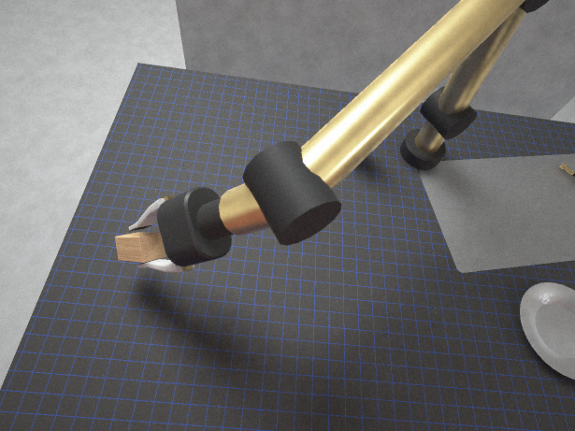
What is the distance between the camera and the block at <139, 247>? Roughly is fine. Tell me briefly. Its depth is about 44 cm.
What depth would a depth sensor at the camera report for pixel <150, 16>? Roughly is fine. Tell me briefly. 194 cm, roughly.
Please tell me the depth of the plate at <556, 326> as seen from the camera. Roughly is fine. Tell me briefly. 56 cm, roughly.
